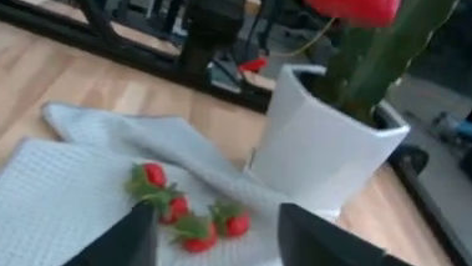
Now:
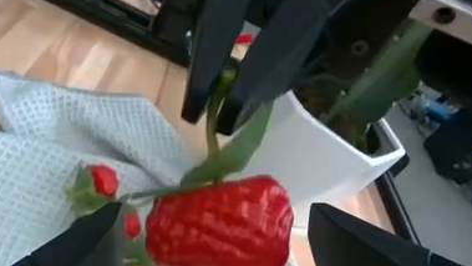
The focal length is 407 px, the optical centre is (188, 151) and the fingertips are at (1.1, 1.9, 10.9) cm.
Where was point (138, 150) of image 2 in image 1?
[178, 154]
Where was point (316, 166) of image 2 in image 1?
[331, 146]
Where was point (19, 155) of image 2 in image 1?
[85, 160]
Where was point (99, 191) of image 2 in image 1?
[151, 182]
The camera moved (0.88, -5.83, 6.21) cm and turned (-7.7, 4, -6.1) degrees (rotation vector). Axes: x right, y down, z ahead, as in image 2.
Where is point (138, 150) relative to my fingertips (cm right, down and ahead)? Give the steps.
Same point in image 1: (178, 154)
Lens distortion: small
Without the rotation = (178, 154) rotated by (7.7, -4, 6.1) degrees = (152, 96)
Disparity in y = 96 - 150 = -54 px
Pixels from centre = 96 - 151 = -55 px
Depth = (focal length * move down - pixels from centre * move ahead) / disparity = (407 * (-5.83) - (-55) * 6.21) / (-54) = (-2372.81 - (-341.55)) / (-54) = -2031.26 / (-54) = 37.6 cm
Right of the camera = (x - centre x) * depth / focal length = (138 - 188) * 37.6 / 407 = -4.6 cm
Down from the camera = (y - centre y) * depth / focal length = (150 - 151) * 37.6 / 407 = -0.1 cm
Offset = (right, down, depth) - fingertips = (-4.6, -0.1, 37.6) - (1.1, 1.9, 10.9) = (-5.7, -2.0, 26.7) cm
Would the fingertips close on that exact spot? no
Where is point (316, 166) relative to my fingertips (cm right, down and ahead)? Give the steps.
Same point in image 1: (331, 146)
Lens distortion: small
Without the rotation = (331, 146) rotated by (7.7, -4, 6.1) degrees = (303, 105)
Disparity in y = 105 - 166 = -61 px
Pixels from centre = 105 - 151 = -46 px
Depth = (focal length * move down - pixels from centre * move ahead) / disparity = (407 * (-5.83) - (-46) * 6.21) / (-61) = (-2372.81 - (-285.66)) / (-61) = -2087.15 / (-61) = 34.2 cm
Right of the camera = (x - centre x) * depth / focal length = (316 - 188) * 34.2 / 407 = 10.8 cm
Down from the camera = (y - centre y) * depth / focal length = (166 - 151) * 34.2 / 407 = 1.3 cm
Offset = (right, down, depth) - fingertips = (10.8, 1.3, 34.2) - (1.1, 1.9, 10.9) = (9.7, -0.6, 23.3) cm
Would the fingertips close on that exact spot? no
